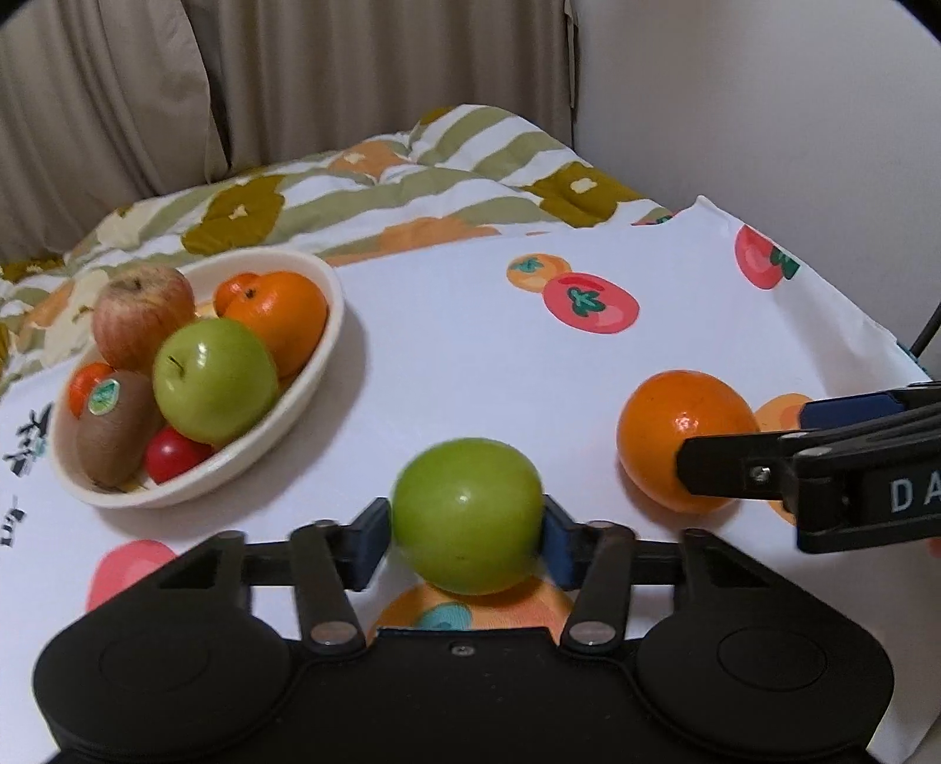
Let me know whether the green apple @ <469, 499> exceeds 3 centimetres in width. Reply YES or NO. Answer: YES
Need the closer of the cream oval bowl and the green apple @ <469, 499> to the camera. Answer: The green apple
